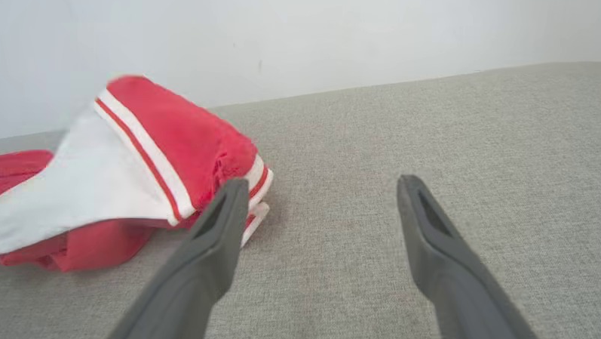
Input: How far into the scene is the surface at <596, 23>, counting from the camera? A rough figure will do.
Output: 53 centimeters.
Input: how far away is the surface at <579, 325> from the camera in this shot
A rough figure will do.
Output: 16 centimeters.
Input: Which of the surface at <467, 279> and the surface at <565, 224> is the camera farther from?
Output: The surface at <565, 224>.
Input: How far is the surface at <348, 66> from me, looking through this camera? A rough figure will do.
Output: 61 centimeters.
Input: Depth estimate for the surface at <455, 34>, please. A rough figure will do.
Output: 56 centimeters.
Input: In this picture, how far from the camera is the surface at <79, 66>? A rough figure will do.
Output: 65 centimeters.
